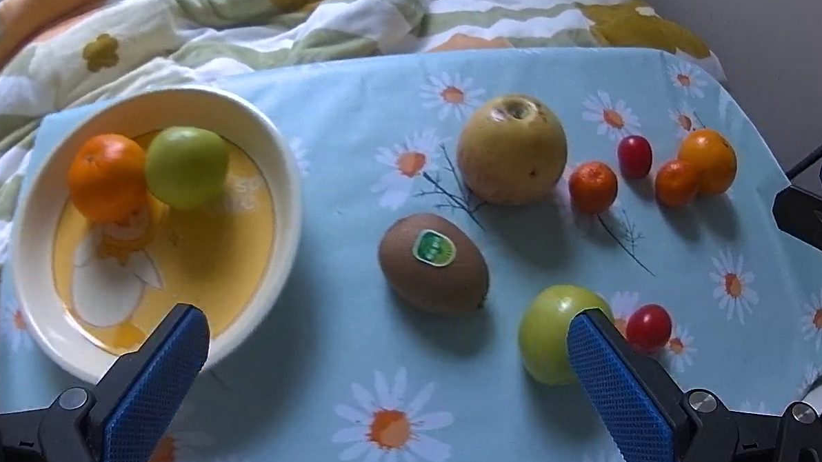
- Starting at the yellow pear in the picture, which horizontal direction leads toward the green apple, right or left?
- Left
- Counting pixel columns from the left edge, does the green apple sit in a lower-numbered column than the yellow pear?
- Yes
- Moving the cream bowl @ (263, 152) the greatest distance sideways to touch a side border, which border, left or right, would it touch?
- Right
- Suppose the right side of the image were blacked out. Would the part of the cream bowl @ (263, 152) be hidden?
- No
